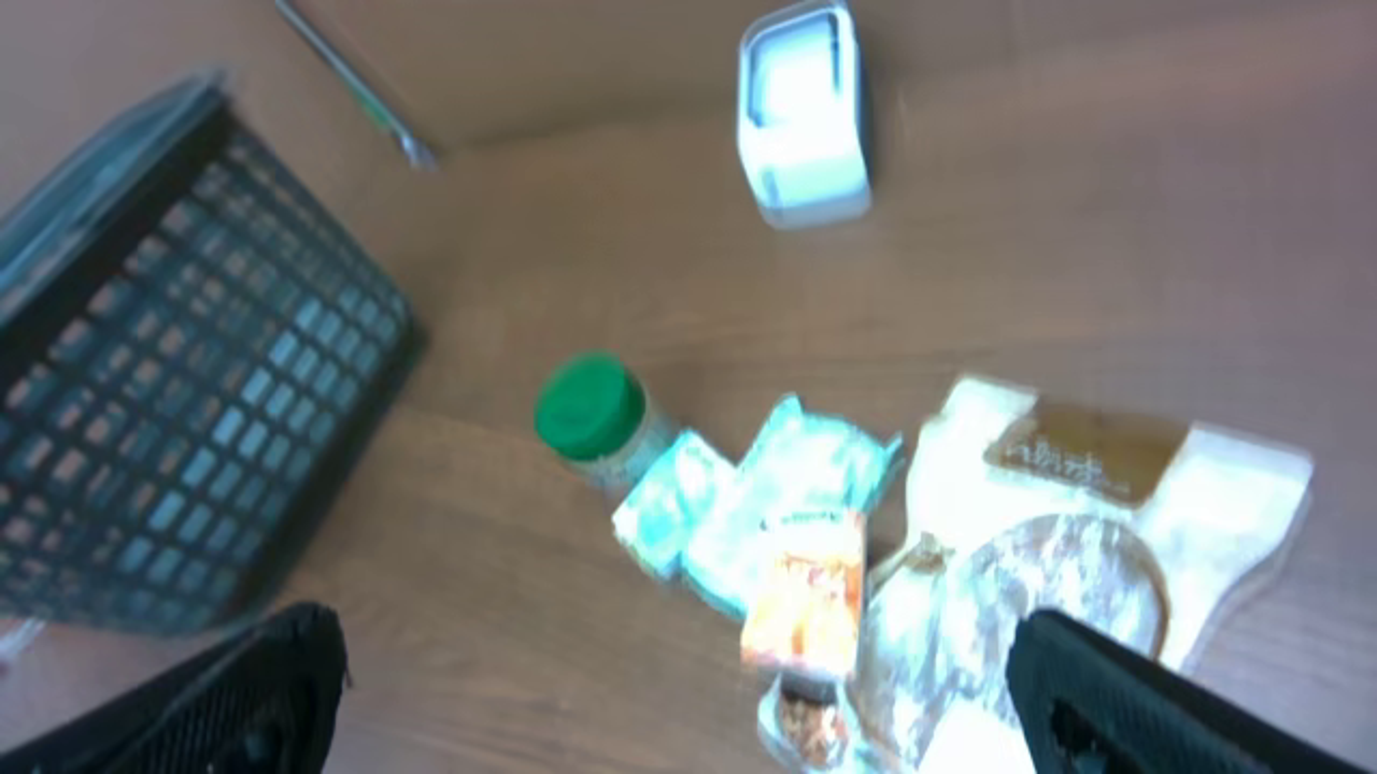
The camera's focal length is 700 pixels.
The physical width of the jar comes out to 8.2 centimeters.
